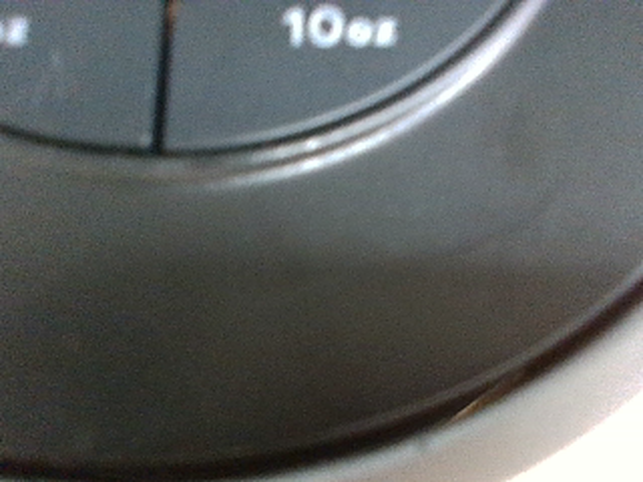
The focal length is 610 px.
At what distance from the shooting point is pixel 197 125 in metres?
0.045

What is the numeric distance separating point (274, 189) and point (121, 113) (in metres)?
0.013

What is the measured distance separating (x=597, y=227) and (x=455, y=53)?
0.017 metres

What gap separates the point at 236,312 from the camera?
42 millimetres

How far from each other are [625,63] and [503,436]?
30 millimetres

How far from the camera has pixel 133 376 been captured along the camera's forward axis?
40mm

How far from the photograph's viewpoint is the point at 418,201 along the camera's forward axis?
0.145 feet

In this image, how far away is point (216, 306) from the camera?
4.2 cm

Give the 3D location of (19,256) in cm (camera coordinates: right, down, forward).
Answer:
(-2.1, 0.1, 4.2)

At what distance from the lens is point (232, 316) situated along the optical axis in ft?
0.136

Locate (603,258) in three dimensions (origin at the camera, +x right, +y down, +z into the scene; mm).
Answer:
(19, 1, 44)

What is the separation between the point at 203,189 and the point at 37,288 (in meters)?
0.013

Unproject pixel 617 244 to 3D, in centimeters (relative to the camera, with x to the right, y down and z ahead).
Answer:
(2.0, 0.0, 4.4)

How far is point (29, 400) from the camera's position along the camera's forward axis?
40mm

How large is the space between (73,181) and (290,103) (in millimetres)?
16

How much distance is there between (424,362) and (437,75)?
22mm

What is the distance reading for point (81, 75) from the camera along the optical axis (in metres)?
0.046

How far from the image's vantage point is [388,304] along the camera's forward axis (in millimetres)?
42
